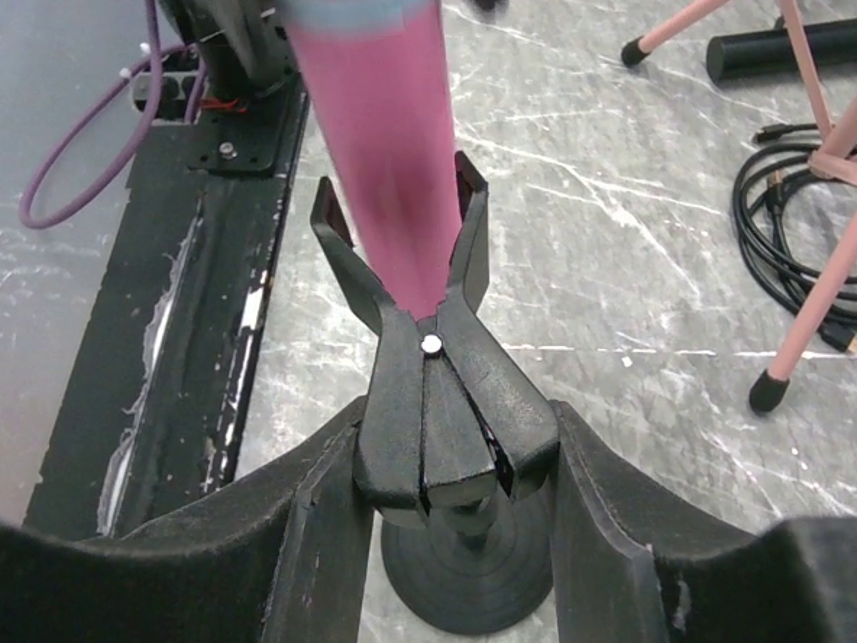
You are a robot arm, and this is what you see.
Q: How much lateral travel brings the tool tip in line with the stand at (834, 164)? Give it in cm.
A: 22.7 centimetres to the right to line up with the stand at (834, 164).
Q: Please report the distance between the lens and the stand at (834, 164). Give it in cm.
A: Its depth is about 39.8 centimetres.
